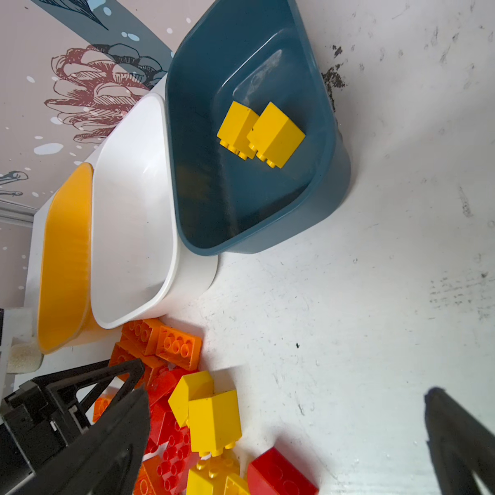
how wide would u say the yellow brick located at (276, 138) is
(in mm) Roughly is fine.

~43 mm

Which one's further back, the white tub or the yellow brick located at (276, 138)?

the white tub

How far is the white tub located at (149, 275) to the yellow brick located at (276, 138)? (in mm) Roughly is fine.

~252 mm

